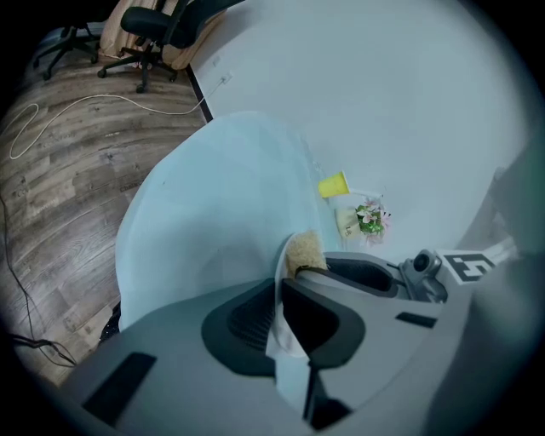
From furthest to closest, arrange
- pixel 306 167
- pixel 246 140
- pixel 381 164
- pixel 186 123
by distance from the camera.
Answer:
pixel 186 123 → pixel 381 164 → pixel 306 167 → pixel 246 140

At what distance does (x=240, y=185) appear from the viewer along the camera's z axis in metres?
0.108

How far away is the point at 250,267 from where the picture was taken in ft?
0.313

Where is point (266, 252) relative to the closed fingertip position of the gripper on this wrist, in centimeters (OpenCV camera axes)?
(-1.5, -2.2, 0.4)

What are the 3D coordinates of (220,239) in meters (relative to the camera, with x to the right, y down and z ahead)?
(-0.035, 0.015, 0.081)

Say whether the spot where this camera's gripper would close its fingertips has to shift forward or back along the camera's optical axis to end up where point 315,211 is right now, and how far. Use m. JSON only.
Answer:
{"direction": "forward", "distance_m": 0.153}

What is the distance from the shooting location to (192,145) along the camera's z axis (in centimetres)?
7.6

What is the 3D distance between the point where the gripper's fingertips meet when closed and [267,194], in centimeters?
8.5

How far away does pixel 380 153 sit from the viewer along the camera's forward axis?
1.798 ft

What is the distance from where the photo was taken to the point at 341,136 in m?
0.603

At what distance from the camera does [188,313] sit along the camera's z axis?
61 millimetres

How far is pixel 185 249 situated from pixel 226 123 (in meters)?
0.121

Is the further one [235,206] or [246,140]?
[246,140]

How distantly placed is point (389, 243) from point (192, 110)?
1862mm

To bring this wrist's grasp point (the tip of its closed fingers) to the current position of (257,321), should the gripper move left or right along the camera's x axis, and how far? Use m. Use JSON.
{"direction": "left", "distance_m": 0.019}

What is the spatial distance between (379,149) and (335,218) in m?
0.532

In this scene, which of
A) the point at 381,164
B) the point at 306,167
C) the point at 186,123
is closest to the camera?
the point at 306,167

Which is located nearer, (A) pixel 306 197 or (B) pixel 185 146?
(B) pixel 185 146

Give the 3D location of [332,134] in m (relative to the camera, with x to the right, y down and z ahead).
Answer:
(0.330, -0.476, 0.619)

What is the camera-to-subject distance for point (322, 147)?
676 millimetres

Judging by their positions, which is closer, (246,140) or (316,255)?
(316,255)

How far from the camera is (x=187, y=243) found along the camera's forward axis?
0.064m

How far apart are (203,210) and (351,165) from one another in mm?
810

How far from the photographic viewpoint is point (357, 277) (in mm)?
117

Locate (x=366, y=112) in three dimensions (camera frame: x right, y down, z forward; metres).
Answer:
(0.496, -0.566, 0.486)

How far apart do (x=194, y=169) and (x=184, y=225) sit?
38 millimetres

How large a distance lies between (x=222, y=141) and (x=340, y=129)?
0.769m
